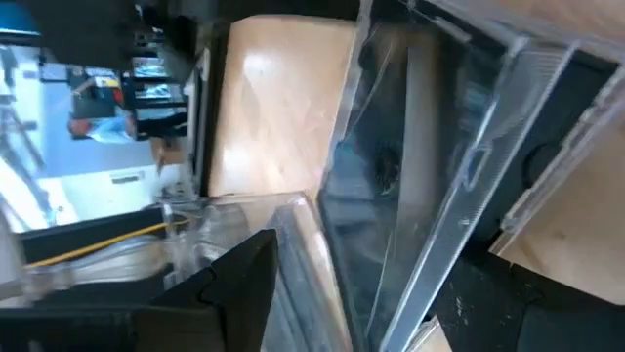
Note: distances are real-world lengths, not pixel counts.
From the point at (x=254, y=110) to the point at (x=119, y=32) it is 207 mm.
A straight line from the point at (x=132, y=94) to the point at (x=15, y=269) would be 2471 mm long.
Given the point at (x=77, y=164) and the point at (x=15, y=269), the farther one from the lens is the point at (x=77, y=164).
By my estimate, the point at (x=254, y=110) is 335 mm from the camera.
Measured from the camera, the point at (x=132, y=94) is 2471 mm away.
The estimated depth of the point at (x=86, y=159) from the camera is 2880 mm.
